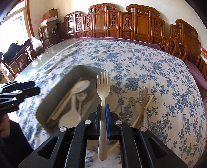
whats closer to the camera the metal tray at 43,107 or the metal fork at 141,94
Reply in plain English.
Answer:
Of the metal tray at 43,107 and the metal fork at 141,94, the shallower in depth is the metal tray.
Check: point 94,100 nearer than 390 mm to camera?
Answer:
yes
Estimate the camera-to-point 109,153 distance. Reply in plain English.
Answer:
Point 109,153 has a depth from the camera of 125 mm.
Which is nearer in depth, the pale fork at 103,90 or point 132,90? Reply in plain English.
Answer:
Between the pale fork at 103,90 and point 132,90, the one more in the foreground is the pale fork at 103,90.
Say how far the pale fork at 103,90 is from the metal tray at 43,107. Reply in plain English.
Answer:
Between the pale fork at 103,90 and the metal tray at 43,107, the distance is 165 mm.
